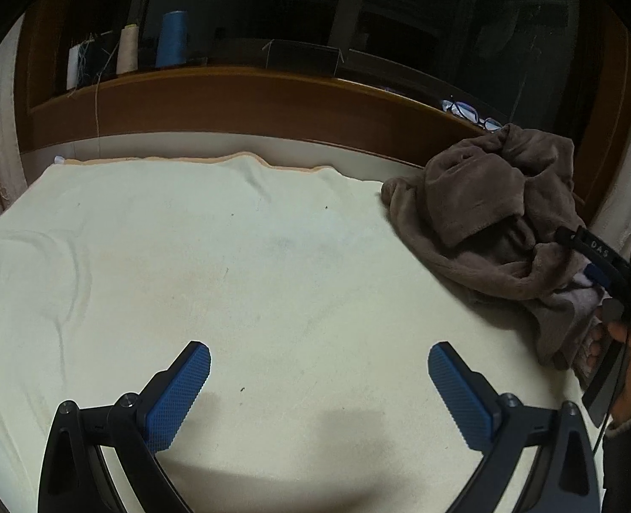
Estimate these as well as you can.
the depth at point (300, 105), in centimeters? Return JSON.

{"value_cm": 34.9}

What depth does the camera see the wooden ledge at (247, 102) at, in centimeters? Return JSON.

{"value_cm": 33.2}

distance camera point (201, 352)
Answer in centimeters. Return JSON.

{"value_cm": 9.9}

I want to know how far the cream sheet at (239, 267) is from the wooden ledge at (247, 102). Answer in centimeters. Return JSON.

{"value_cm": 25.5}

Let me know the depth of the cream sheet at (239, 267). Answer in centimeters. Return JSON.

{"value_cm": 25.0}

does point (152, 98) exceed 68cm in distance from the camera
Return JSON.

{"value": false}

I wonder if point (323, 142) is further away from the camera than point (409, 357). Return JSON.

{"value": true}

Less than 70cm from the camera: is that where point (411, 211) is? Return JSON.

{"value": true}

